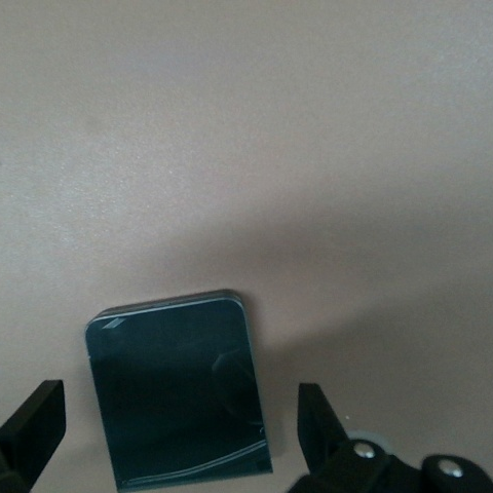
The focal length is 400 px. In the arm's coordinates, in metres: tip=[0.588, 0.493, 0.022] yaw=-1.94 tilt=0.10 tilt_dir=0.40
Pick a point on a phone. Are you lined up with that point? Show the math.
Phone: at (173, 365)
Going straight down, the gripper lands at: (188, 383)
Gap right in the image ~ -0.006 m
Gap up in the image ~ 0.008 m
Image right, in the arm's axes = (cos(yaw), sin(yaw)) = (cos(-1.94), sin(-1.94)) = (-0.361, -0.933)
Image up, in the arm's axes = (-sin(yaw), cos(yaw)) = (0.933, -0.361)
Move = gap right * image right + gap up * image up = -0.006 * (-0.361, -0.933) + 0.008 * (0.933, -0.361) = (0.010, 0.003) m
New position = tip + move = (0.588, 0.493) + (0.010, 0.003) = (0.598, 0.496) m
Length of the move = sqrt(0.010**2 + 0.003**2) = 0.010 m
Lined up (within 0.02 m)? 0.010 < 0.02, so yes
